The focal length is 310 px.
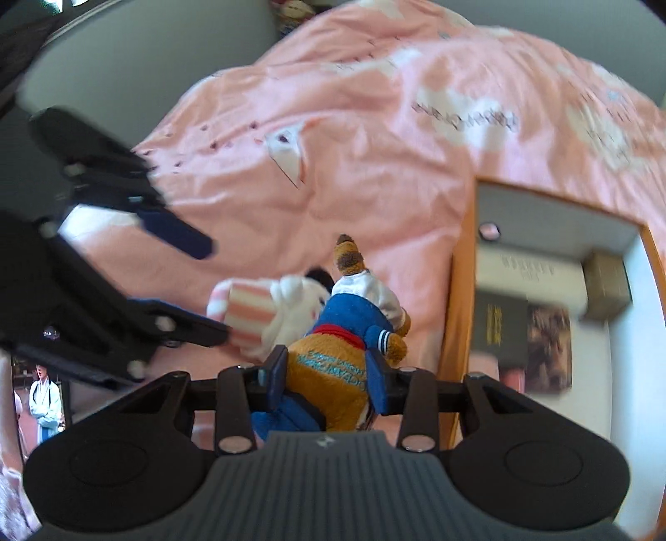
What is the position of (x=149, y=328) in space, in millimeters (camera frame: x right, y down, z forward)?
(-65, 18, 99)

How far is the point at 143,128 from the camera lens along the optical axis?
3.518ft

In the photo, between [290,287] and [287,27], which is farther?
[287,27]

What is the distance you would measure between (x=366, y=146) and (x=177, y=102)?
130.2cm

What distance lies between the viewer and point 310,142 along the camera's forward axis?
357mm

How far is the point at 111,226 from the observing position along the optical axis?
0.237 m

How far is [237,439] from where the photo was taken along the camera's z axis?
57 mm

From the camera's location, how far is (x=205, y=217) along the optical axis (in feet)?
0.929

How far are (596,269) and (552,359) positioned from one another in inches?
4.51

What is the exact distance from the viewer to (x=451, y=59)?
0.407 meters

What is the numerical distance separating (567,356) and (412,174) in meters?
0.269

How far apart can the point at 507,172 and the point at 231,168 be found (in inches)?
14.03

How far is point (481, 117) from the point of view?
375 mm

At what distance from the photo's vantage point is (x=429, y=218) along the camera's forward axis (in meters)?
0.335

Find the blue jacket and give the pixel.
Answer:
(352, 312)

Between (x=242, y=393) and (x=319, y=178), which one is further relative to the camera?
(x=319, y=178)

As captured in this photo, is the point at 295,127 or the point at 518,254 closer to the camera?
the point at 518,254

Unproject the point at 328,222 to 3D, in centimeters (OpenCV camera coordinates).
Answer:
(0.0, -6.3, 34.1)
